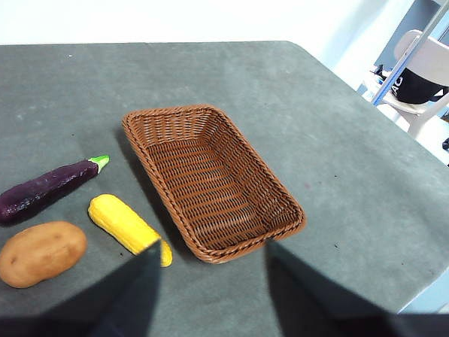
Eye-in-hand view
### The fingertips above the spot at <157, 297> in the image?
yes

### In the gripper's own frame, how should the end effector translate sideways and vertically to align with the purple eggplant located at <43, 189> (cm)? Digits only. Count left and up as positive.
22, -9

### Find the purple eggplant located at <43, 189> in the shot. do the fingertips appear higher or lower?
lower

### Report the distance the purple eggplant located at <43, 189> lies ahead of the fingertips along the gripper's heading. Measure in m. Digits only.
0.29

